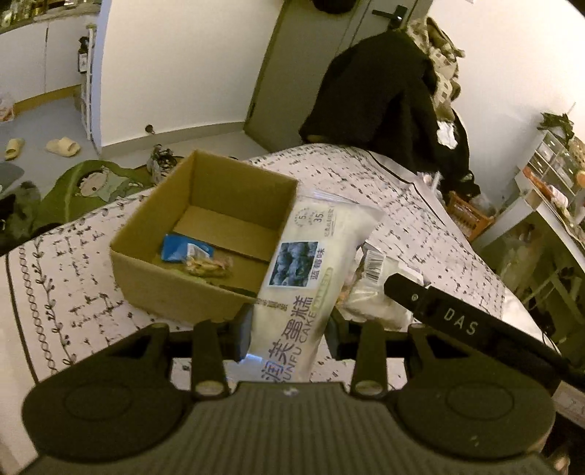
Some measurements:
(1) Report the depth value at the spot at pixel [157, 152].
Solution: Depth: 1.014 m.
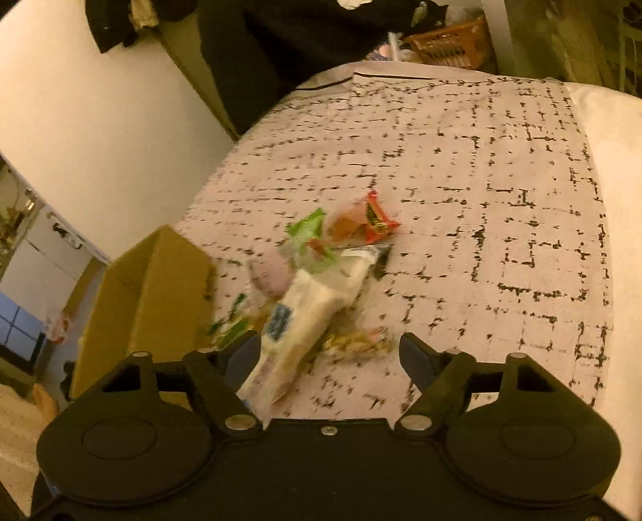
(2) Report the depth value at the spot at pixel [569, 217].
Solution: Depth: 0.185 m.
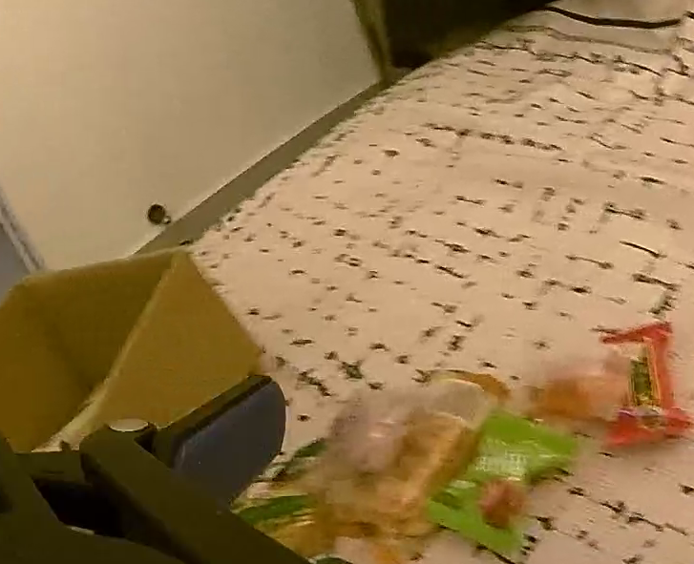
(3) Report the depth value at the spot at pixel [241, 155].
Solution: Depth: 1.572 m.
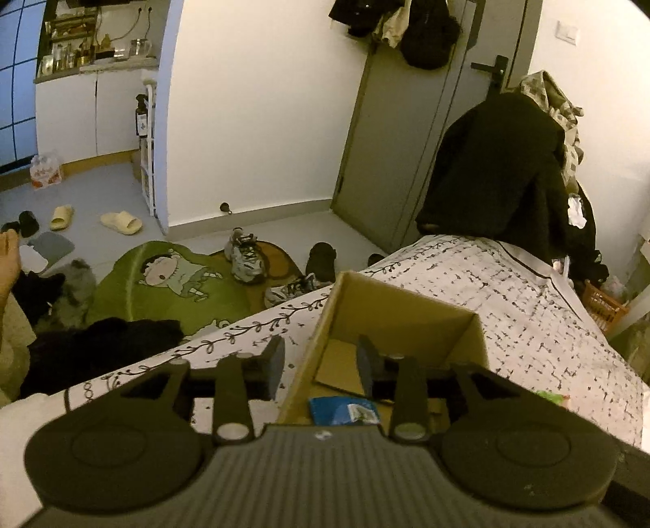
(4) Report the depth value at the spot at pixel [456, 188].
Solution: Depth: 0.612 m.
